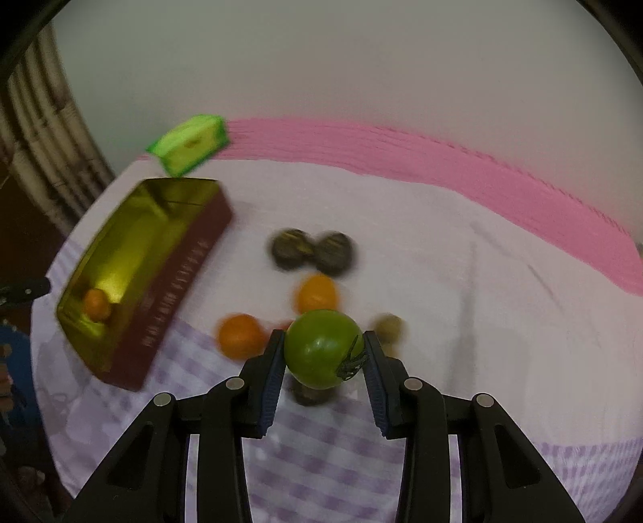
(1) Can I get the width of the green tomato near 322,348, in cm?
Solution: 3cm.
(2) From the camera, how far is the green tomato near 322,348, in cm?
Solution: 9cm.
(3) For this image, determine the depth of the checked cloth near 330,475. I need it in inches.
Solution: 5in.
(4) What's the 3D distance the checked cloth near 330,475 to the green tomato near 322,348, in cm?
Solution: 12cm.
